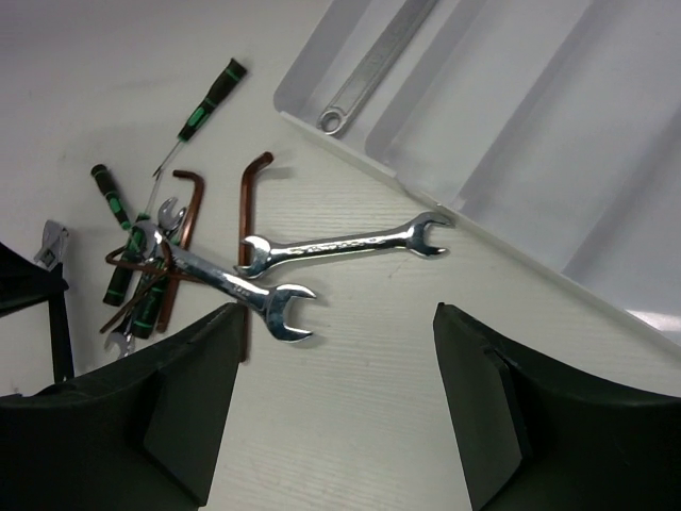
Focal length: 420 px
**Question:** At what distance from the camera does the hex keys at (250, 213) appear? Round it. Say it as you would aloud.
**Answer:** fifteen inches

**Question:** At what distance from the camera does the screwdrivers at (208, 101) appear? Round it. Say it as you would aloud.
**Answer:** sixteen inches

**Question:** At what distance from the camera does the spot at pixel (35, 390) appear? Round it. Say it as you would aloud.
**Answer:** eighteen inches

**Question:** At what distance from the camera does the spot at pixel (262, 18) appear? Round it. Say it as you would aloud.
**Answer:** seventeen inches

